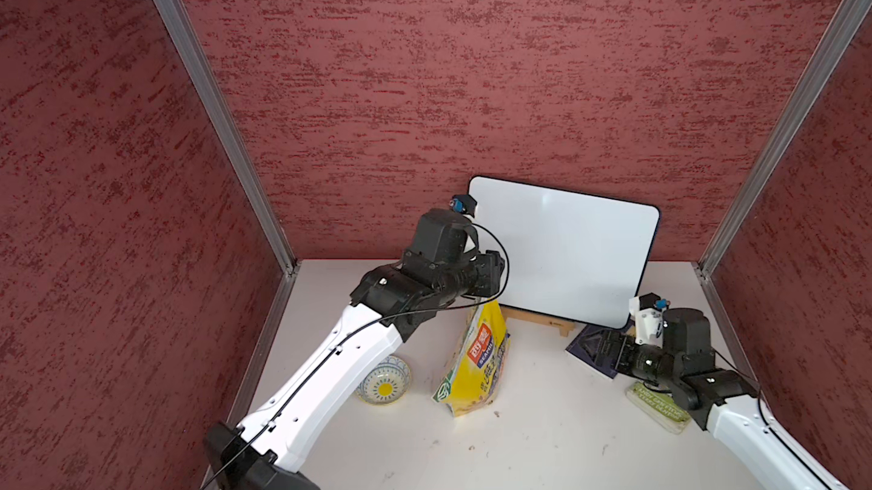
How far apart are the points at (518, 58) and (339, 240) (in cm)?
65.6
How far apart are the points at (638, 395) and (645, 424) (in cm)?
6.2
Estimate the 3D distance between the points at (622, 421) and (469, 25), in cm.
84.1
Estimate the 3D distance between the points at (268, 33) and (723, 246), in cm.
117.9
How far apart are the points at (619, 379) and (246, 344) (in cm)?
88.7
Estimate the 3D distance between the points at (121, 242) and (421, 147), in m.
0.59
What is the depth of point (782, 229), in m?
0.98
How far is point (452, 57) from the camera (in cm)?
84.5
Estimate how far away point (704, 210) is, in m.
1.13
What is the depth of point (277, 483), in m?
0.40
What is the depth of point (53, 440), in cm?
57.7
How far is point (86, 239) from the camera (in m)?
0.62
